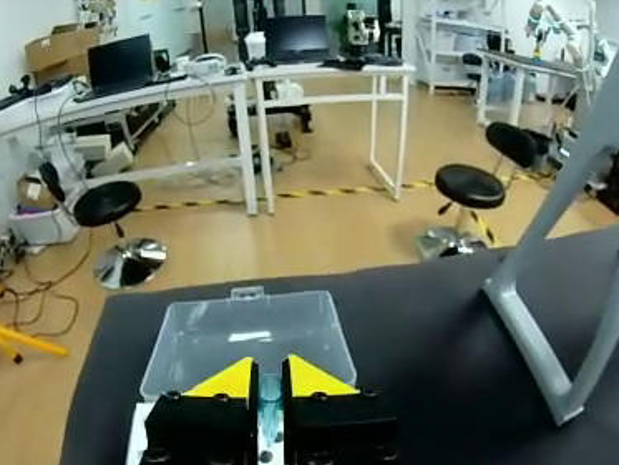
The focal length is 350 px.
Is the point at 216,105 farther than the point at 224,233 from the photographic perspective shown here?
Yes

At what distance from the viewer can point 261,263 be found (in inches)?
61.12

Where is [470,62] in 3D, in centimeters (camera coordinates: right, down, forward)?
(200.7, -202.3, 360.4)

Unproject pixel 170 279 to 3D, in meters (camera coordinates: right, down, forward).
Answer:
(-0.611, 0.213, 1.464)

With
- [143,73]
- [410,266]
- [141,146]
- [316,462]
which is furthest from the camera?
[141,146]

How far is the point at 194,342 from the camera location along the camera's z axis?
0.868ft

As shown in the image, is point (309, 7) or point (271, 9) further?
point (309, 7)

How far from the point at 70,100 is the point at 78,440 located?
1.70 m

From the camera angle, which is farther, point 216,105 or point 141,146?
point 216,105

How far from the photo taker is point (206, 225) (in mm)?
1804

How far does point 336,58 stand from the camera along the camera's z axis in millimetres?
1665

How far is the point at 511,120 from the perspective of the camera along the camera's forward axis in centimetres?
260.0

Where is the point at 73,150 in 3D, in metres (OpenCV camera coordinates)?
(-1.682, -0.599, 2.081)

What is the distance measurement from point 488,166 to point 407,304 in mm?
2420

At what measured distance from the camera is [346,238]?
1.69 meters

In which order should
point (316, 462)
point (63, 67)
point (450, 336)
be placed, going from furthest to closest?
point (63, 67), point (450, 336), point (316, 462)

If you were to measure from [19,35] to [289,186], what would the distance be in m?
2.49

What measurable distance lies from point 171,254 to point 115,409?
4.810 feet

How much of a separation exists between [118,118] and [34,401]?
2226mm

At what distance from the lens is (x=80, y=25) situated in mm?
2614

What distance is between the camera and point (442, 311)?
31.5cm

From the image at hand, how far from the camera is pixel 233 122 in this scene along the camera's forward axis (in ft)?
9.37

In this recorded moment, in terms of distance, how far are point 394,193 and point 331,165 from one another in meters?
0.55
